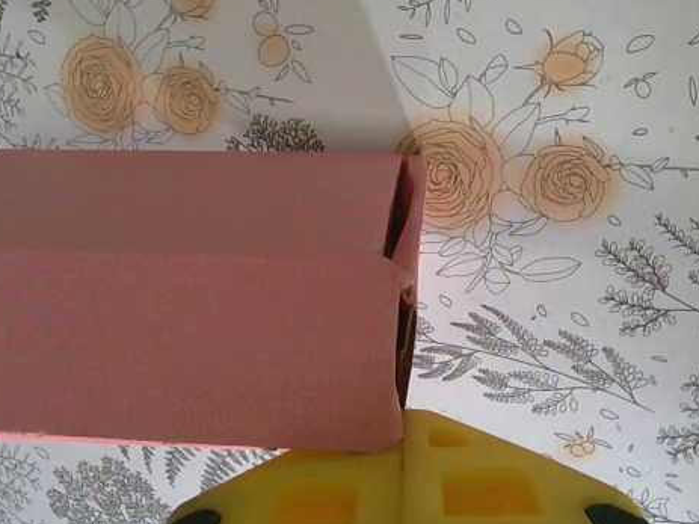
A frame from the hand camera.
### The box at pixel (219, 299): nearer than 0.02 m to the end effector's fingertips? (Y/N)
N.

